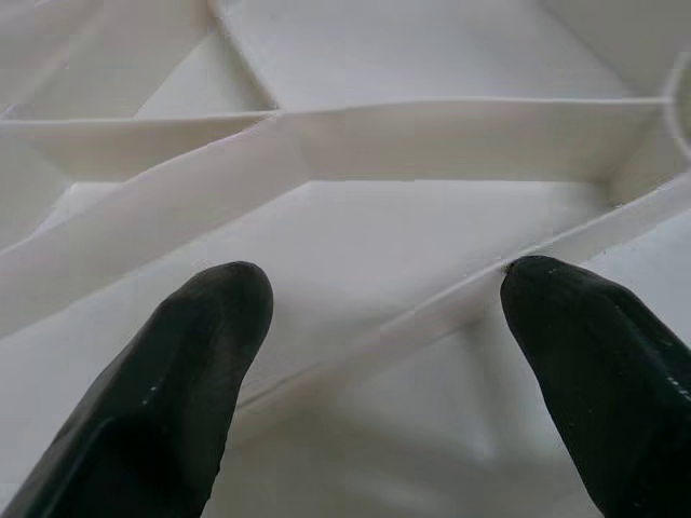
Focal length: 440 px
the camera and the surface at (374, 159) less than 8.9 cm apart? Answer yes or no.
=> No
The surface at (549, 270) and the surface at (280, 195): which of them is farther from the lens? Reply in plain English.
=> The surface at (280, 195) is more distant.
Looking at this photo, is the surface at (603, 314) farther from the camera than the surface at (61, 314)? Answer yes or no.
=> No
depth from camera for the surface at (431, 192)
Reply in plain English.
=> Maybe 13.5 cm.
